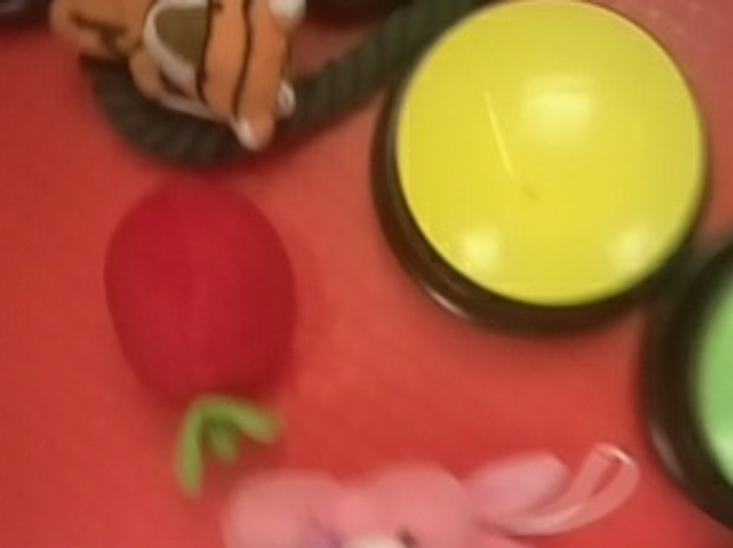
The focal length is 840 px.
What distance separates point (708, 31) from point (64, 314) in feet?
0.63

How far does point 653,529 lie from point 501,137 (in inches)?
4.32

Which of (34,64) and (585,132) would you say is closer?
(585,132)

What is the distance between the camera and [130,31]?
206 mm

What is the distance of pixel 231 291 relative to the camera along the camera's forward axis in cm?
18.8

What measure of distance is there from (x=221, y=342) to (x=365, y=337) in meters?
0.05

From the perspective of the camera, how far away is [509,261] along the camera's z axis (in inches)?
7.32

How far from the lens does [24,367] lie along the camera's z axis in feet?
0.76

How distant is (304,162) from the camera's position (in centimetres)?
22.6

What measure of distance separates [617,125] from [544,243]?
0.03 metres

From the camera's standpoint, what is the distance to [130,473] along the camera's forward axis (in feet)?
0.74

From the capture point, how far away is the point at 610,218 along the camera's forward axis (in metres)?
0.18

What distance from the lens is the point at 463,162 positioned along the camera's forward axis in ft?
0.62

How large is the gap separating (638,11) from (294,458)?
152mm

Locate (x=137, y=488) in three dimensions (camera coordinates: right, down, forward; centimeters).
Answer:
(-6.1, 5.7, 22.4)

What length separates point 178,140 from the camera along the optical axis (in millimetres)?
218

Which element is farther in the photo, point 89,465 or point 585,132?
point 89,465

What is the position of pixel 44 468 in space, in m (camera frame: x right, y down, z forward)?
(-0.086, 0.052, 0.228)

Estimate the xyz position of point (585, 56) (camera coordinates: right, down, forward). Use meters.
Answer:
(0.049, -0.050, 0.187)

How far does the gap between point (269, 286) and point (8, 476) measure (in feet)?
0.31
